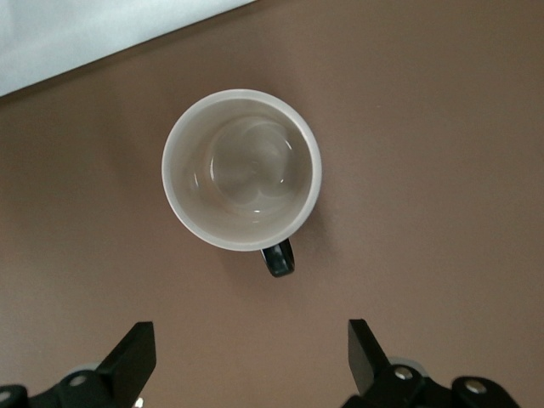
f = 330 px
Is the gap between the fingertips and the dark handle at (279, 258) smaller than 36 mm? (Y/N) N
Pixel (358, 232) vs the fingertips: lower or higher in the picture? higher
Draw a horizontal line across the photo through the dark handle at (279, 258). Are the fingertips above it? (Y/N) N
